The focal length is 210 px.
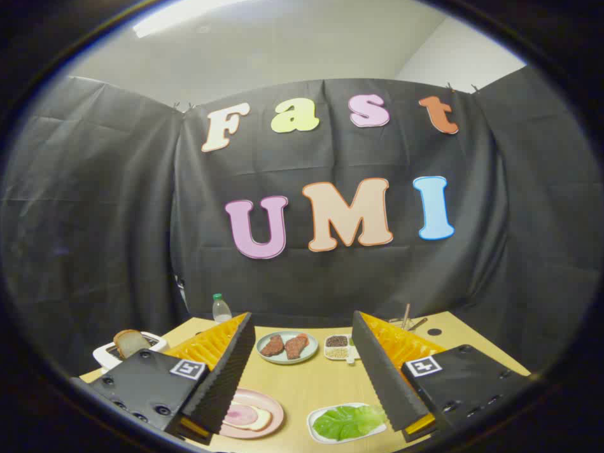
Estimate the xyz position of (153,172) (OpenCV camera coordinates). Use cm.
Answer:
(-79.0, -33.9, 86.5)

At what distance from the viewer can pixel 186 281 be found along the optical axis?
922mm

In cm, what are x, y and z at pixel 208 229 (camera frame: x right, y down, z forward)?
(-45.4, 1.2, 94.2)

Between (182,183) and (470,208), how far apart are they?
143.8cm

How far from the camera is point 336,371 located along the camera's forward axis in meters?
0.462

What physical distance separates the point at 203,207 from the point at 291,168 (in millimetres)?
481

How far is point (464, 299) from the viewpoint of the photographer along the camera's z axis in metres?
0.711

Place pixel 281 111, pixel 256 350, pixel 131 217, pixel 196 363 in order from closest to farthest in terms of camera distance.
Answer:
pixel 196 363, pixel 256 350, pixel 131 217, pixel 281 111

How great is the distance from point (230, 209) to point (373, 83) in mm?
1107

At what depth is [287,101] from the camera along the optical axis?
917mm

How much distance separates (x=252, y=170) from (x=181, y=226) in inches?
19.09

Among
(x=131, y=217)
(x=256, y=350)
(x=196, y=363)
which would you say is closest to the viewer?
(x=196, y=363)

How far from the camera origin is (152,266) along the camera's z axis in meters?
0.812

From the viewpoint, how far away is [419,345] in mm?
80

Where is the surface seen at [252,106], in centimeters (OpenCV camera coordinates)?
(-27.9, -76.5, 95.5)

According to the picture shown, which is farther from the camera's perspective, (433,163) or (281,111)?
(281,111)

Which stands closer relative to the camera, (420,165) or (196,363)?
(196,363)

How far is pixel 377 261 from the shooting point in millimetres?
823

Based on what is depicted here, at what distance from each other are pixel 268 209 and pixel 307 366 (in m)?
0.723

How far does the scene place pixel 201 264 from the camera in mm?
959

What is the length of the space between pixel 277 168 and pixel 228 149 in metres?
0.306

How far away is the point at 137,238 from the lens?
0.766 m

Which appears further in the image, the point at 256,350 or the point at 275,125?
the point at 275,125
